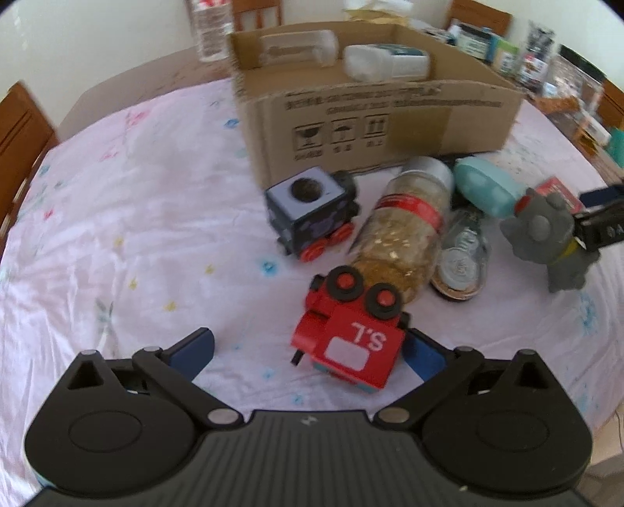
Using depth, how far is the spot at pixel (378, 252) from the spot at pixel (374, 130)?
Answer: 10.0cm
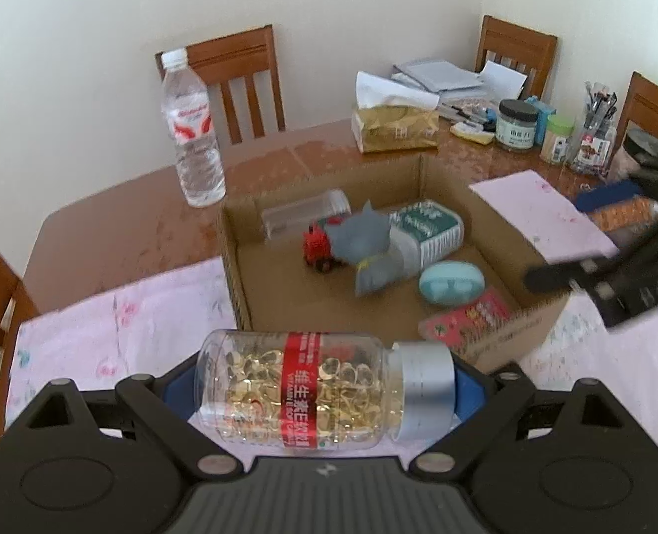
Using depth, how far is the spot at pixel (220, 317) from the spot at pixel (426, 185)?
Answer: 28.3cm
